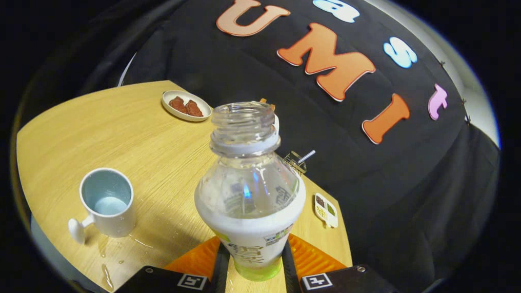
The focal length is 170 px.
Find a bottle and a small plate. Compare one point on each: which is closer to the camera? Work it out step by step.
Bottle: at (250, 192), depth: about 7.4 cm
Small plate: at (171, 94), depth: about 56.2 cm
Depths: 7.4 < 56.2
Closer: bottle
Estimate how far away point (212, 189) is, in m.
0.08
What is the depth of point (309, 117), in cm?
63.5
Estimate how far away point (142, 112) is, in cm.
42.3
